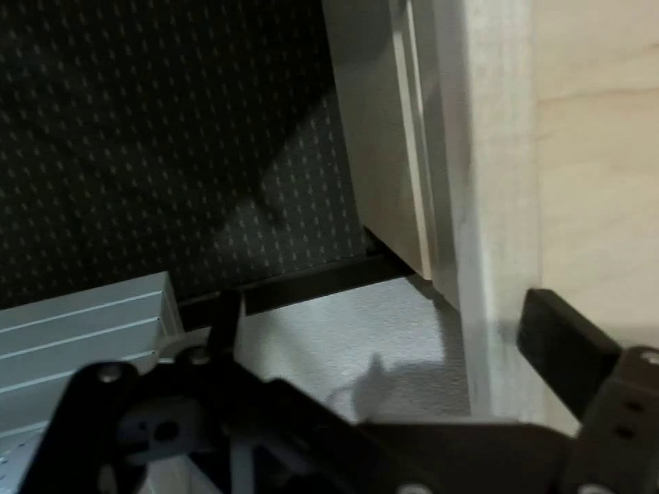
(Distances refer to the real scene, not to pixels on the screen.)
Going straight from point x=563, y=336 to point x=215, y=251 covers 29.7 inches.
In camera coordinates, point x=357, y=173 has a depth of 28.7 inches.
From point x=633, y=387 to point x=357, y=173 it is 25.3 inches.
